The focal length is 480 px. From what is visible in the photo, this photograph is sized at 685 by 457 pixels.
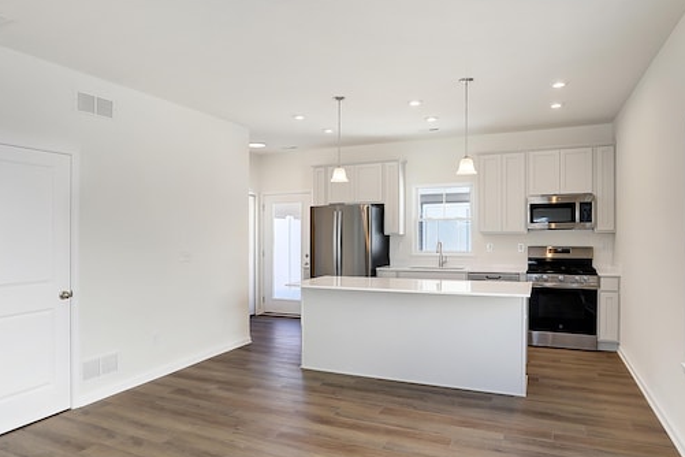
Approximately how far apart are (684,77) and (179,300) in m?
4.51

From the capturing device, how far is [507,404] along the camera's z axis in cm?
395

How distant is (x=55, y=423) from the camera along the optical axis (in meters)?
3.45

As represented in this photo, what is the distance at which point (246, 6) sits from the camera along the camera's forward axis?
112 inches

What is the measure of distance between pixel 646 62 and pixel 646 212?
1.20m

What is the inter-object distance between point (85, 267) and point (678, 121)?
4.44 metres

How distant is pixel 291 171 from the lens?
7.85 m

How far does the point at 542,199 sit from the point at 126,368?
5.09 meters

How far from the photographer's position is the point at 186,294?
4995 millimetres

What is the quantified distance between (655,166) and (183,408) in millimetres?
4122

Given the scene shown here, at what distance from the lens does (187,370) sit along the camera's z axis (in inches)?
189

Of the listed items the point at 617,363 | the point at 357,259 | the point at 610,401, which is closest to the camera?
the point at 610,401

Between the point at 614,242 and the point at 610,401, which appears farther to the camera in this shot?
the point at 614,242

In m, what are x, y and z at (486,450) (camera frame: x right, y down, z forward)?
(0.91, 1.41, 3.08)

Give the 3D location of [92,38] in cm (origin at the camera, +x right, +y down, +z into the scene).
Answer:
(-171, -129, 324)

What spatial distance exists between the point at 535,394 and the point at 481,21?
302 cm

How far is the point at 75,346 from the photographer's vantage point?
3803 millimetres

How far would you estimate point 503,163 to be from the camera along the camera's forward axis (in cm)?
636

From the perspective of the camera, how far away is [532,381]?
4552mm

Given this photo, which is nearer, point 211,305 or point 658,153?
point 658,153

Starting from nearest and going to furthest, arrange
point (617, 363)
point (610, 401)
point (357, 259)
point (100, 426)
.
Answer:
point (100, 426)
point (610, 401)
point (617, 363)
point (357, 259)

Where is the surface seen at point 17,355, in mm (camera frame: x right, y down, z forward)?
(-2356, 915, 3370)
